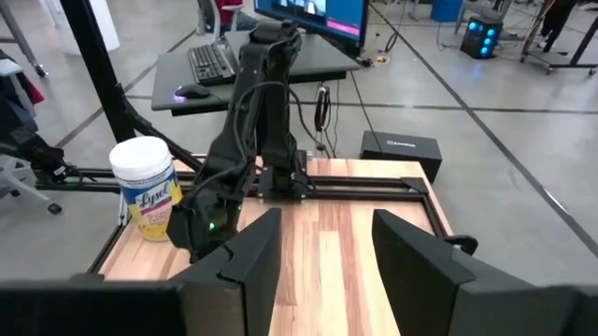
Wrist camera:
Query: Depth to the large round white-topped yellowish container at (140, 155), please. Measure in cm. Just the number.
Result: 56.8
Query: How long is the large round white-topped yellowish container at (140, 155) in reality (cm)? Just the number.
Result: 22.5
